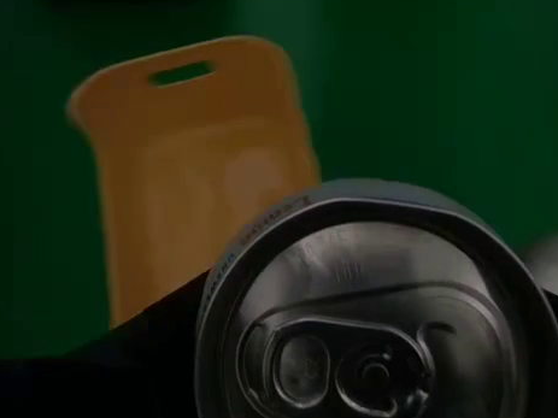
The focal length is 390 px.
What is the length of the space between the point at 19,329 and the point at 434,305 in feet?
1.106

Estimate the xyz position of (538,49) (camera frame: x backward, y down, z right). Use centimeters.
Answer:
(-33.5, -14.3, 23.3)

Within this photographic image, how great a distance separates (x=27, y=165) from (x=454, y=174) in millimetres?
366

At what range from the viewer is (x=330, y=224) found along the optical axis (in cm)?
7.5

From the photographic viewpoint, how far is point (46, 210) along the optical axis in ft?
1.107

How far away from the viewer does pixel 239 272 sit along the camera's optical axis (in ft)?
0.252

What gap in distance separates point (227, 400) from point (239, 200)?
241 mm

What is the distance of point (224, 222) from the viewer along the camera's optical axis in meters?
0.306

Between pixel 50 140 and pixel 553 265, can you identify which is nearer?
pixel 553 265

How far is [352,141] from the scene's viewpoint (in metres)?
0.328

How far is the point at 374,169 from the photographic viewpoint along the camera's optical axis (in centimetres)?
31.8

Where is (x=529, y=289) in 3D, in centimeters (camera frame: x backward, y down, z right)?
(-7.0, 1.5, 4.7)

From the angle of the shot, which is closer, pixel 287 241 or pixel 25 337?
pixel 287 241

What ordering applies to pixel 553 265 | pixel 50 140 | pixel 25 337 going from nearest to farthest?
pixel 553 265 → pixel 25 337 → pixel 50 140

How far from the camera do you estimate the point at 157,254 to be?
304mm

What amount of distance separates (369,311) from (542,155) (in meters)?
0.314

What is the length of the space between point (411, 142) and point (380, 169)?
3.6cm

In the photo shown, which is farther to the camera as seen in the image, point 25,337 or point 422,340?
point 25,337

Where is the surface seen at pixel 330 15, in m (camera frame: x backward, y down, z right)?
(-0.371, -0.186, 0.050)

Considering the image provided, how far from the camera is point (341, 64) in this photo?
353 millimetres

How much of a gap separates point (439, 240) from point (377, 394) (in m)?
0.030

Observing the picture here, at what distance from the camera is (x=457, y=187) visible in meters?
0.305

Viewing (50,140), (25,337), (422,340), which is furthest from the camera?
(50,140)
